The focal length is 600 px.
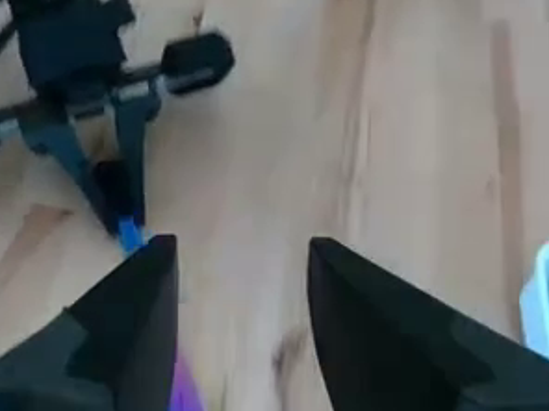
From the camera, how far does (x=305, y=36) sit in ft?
1.52

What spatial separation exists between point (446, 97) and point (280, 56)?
12.2cm

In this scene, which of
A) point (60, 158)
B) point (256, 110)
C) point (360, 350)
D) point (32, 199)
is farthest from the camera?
point (256, 110)

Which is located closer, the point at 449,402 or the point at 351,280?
the point at 449,402

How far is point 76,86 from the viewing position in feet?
1.10

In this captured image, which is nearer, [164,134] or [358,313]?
[358,313]

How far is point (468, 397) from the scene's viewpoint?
6.2cm

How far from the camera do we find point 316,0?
480mm

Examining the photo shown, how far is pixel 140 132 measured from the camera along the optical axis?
13.91 inches

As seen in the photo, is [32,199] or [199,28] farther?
[199,28]

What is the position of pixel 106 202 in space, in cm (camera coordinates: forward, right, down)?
(35.7, -10.2, -0.2)

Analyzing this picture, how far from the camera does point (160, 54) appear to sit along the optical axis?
1.443ft

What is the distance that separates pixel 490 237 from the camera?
40.3 centimetres

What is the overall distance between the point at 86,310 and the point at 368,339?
0.120 feet

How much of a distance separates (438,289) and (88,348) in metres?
0.34

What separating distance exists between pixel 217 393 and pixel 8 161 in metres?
0.20

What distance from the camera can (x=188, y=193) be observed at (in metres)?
0.39

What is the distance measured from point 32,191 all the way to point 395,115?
0.26 metres

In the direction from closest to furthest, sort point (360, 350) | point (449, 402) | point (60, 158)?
point (449, 402) → point (360, 350) → point (60, 158)

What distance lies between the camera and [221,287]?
36.5cm

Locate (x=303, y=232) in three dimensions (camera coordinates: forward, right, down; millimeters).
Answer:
(388, 17, 16)

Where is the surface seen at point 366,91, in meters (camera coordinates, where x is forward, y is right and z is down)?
(0.444, 0.065, -0.083)

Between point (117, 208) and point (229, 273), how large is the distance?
7.8cm
